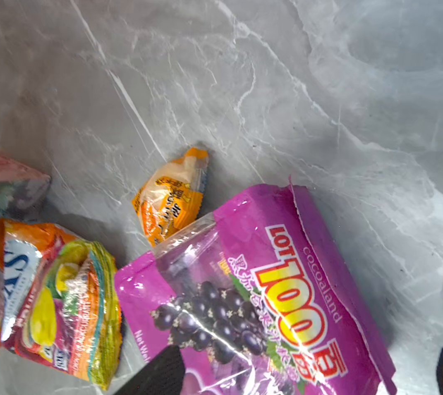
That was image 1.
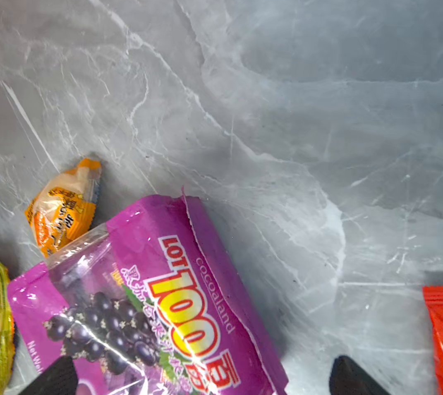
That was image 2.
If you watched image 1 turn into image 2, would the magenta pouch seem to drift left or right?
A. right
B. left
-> B
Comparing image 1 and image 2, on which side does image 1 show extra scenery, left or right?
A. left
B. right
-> A
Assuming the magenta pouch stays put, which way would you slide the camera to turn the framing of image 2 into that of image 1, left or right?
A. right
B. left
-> B
